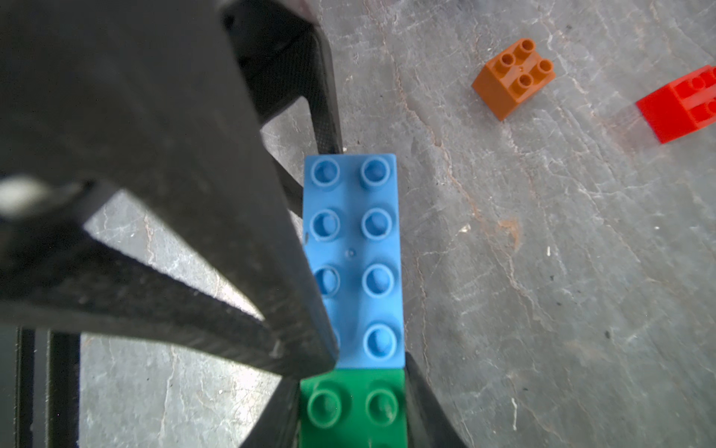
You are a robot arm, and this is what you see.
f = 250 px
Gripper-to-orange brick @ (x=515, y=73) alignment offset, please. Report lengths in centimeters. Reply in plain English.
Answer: Go 10.1 cm to the right and 9.6 cm up.
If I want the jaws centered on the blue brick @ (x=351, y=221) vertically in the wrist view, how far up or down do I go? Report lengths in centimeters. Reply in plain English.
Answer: You need 5.2 cm up.
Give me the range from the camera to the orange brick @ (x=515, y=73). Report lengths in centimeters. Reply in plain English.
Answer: Maybe 15.6 cm.
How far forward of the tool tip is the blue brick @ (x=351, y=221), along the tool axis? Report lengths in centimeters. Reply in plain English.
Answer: Approximately 1.1 cm.
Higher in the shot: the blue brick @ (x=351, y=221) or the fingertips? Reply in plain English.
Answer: The blue brick @ (x=351, y=221) is higher in the shot.
